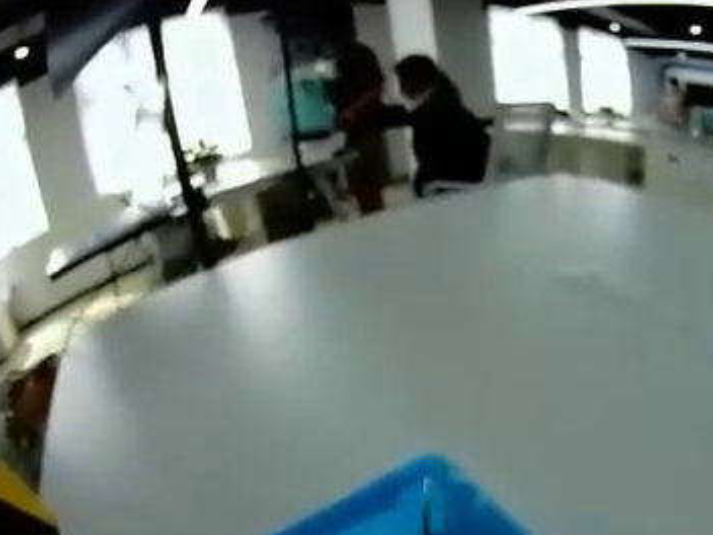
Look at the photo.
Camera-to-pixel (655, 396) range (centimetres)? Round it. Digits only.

25

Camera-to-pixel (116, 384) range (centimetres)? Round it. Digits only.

41

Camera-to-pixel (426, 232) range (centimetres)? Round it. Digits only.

68

